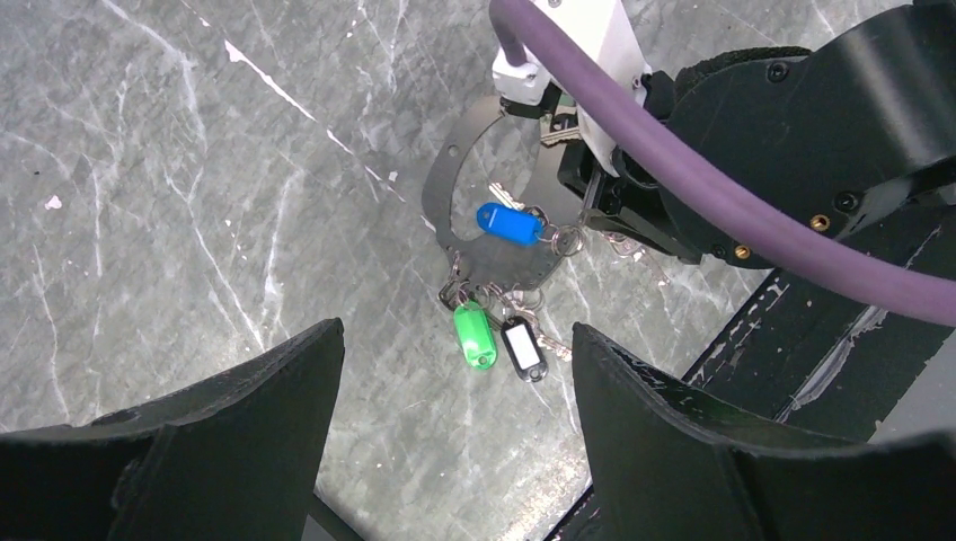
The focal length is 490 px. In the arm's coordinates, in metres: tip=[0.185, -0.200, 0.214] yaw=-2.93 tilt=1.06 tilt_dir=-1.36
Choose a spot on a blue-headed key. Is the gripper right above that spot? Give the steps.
Blue-headed key: at (506, 222)
Where the gripper would land: (467, 347)
Gap right in the image ≈ 0.027 m
Gap up in the image ≈ 0.089 m
Image right, in the arm's axes = (cos(yaw), sin(yaw)) = (cos(-2.93), sin(-2.93)) = (-0.978, -0.210)
Image up, in the arm's axes = (-sin(yaw), cos(yaw)) = (0.210, -0.978)
Move = gap right × image right + gap up × image up = 0.027 × (-0.978, -0.210) + 0.089 × (0.210, -0.978) = (-0.008, -0.093) m
Target = tip + move = (0.185, -0.200) + (-0.008, -0.093) = (0.177, -0.293) m
Distance to move = √((-0.008)² + (-0.093)²) = 0.093 m
Lined up (within 0.02 m)? 0.093 ≥ 0.02, so no
